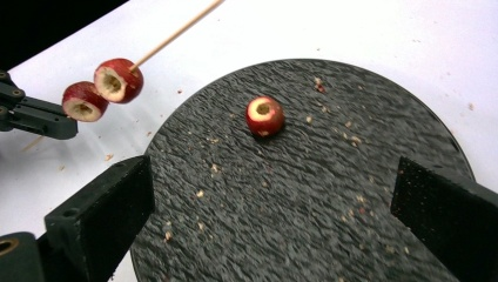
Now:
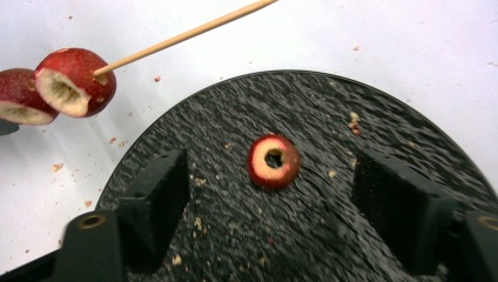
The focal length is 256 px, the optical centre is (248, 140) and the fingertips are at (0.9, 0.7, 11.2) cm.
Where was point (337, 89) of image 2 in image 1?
[303, 67]
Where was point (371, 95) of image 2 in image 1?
[327, 65]
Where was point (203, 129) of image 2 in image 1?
[211, 109]
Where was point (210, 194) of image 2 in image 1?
[221, 149]
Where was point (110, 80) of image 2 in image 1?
[140, 75]
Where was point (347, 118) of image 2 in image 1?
[313, 82]
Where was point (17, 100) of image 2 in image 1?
[80, 97]
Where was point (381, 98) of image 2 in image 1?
[334, 65]
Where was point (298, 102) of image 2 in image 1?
[278, 80]
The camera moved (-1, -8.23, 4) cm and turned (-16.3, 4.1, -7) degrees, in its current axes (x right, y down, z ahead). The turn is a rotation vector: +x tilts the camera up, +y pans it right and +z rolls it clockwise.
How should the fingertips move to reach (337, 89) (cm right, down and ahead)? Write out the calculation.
In image 1: (303, 67)
Lens distortion: small
Corrected for the turn = (303, 67) rotated by (16.3, -4.1, 7) degrees = (304, -12)
Parallax in y = -12 - 89 = -101 px
Pixels from centre = -12 - 140 = -152 px
Depth = (focal length * move down - pixels from centre * move ahead) / parallax = (256 * (-8.23) - (-152) * 4) / (-101) = (-2106.88 - (-608)) / (-101) = -1498.88 / (-101) = 14.8 cm
Right of the camera = (x - centre x) * depth / focal length = (337 - 248) * 14.8 / 256 = 5.1 cm
Down from the camera = (y - centre y) * depth / focal length = (89 - 140) * 14.8 / 256 = -2.9 cm
From the fingertips = (right, down, depth) - fingertips = (5.1, -2.9, 14.8) - (0.9, 0.7, 11.2) = (4.2, -3.6, 3.6) cm
Is that point where the fingertips would close? no
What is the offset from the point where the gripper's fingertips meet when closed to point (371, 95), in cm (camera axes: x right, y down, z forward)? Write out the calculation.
In image 1: (327, 65)
Lens distortion: small
Corrected for the turn = (327, 65) rotated by (16.3, -4.1, 7) degrees = (330, -10)
Parallax in y = -10 - 95 = -105 px
Pixels from centre = -10 - 140 = -150 px
Depth = (focal length * move down - pixels from centre * move ahead) / parallax = (256 * (-8.23) - (-150) * 4) / (-105) = (-2106.88 - (-600)) / (-105) = -1506.88 / (-105) = 14.4 cm
Right of the camera = (x - centre x) * depth / focal length = (371 - 248) * 14.4 / 256 = 6.9 cm
Down from the camera = (y - centre y) * depth / focal length = (95 - 140) * 14.4 / 256 = -2.5 cm
From the fingertips = (right, down, depth) - fingertips = (6.9, -2.5, 14.4) - (0.9, 0.7, 11.2) = (6.0, -3.2, 3.2) cm
Is that point where the fingertips would close? no
